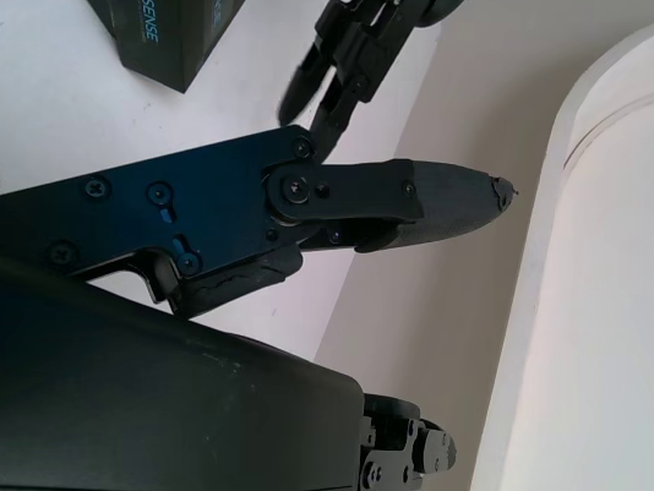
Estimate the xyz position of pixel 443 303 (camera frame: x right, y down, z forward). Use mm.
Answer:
(193, 95, 793)

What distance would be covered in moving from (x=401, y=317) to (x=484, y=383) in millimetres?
167

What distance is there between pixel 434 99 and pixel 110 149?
799 mm

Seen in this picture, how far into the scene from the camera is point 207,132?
1.251 feet

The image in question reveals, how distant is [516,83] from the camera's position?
0.94 metres

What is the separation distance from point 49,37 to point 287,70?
0.856 feet

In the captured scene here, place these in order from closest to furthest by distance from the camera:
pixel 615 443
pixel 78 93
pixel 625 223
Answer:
pixel 78 93 → pixel 615 443 → pixel 625 223

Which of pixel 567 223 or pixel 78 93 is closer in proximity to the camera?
pixel 78 93

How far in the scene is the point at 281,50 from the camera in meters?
0.46

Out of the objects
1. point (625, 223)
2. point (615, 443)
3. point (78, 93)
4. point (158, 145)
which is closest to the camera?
point (78, 93)

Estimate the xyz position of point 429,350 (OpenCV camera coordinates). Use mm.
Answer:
(163, 168, 764)

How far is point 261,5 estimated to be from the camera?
1.332 ft

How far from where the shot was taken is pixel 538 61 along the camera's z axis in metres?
0.94

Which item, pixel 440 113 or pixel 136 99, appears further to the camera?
pixel 440 113

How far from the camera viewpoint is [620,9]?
3.049 ft

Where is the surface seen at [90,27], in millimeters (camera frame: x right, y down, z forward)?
(-128, -118, 262)

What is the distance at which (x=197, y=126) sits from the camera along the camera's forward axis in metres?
0.37

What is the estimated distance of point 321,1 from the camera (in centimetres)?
50.7

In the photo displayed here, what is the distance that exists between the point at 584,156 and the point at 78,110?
34.39 inches

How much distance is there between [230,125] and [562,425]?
0.60 m

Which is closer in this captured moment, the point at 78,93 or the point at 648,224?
the point at 78,93

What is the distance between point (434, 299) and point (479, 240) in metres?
0.13

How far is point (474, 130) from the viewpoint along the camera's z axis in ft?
3.04
